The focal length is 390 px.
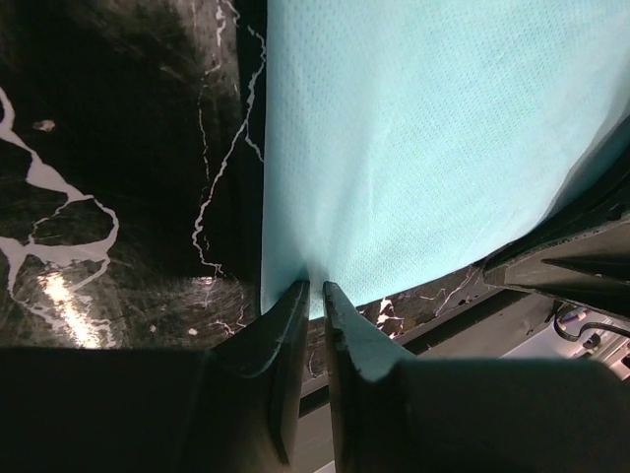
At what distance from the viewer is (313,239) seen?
0.494 ft

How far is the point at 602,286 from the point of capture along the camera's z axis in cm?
20.5

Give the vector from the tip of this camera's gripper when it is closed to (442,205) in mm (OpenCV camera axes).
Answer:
(62, -36, 34)

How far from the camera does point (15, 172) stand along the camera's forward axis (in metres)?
0.078

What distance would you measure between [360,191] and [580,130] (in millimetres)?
136

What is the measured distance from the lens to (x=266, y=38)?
8.7 cm

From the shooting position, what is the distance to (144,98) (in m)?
0.081

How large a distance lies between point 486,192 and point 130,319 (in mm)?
172

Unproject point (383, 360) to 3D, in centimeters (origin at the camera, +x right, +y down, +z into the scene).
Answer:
(1.3, 2.3, 7.3)

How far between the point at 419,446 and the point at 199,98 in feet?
0.268

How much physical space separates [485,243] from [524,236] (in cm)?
2.2

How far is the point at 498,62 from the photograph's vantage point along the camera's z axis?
145 mm

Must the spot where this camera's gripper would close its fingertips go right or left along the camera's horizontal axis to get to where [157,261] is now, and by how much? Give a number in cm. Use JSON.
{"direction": "left", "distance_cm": 4.4}

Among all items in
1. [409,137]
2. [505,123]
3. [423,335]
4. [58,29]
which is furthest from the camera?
[423,335]

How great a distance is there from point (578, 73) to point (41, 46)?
197 millimetres

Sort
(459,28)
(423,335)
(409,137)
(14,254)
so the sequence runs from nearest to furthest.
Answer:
(14,254), (459,28), (409,137), (423,335)

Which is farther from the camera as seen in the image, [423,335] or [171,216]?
[423,335]

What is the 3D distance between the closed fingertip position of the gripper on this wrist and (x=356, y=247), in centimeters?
3.4

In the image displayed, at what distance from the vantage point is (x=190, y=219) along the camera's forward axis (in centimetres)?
10.7

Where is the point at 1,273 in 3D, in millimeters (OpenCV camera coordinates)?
(-74, 8, 89)

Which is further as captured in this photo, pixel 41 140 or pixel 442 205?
pixel 442 205

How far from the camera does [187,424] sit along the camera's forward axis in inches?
1.58

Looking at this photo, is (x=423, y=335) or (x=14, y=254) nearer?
(x=14, y=254)

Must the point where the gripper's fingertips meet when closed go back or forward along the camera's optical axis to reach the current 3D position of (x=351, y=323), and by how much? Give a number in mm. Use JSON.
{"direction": "back", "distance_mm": 51}

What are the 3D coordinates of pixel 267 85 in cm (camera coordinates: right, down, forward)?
(-1.2, -3.8, 9.4)

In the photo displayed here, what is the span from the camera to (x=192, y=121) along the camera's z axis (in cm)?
9.0
